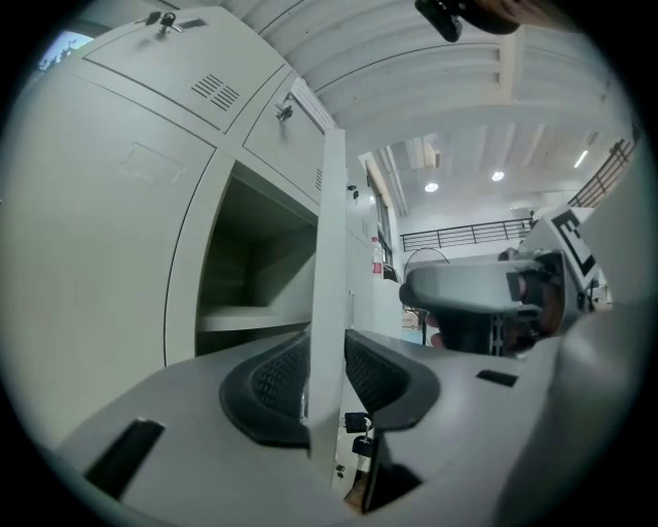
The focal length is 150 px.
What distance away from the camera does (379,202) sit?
204.12 inches

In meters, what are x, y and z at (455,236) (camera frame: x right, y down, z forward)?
(4.996, -0.944, 5.010)

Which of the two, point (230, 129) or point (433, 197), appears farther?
point (433, 197)

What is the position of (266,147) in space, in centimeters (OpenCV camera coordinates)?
(-10.2, -19.0, 21.7)

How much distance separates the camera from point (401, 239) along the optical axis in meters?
6.323

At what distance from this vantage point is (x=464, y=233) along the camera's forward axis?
4.822 m

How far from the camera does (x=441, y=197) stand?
16.713ft

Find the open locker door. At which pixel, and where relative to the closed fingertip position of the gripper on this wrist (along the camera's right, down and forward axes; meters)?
[329,258], offset (-0.007, -0.055, 0.002)

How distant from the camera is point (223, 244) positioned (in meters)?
0.488

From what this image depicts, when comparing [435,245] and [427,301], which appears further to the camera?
[435,245]

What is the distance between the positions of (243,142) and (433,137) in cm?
539.3

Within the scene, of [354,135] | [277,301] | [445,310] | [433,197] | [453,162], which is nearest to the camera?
[445,310]

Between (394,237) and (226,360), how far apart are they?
626.8cm

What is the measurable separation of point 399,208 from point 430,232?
164.9 cm

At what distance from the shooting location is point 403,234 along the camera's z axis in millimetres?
6233

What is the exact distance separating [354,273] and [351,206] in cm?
22.2

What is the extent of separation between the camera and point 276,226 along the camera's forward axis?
41.5cm

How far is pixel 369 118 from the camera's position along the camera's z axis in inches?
47.43
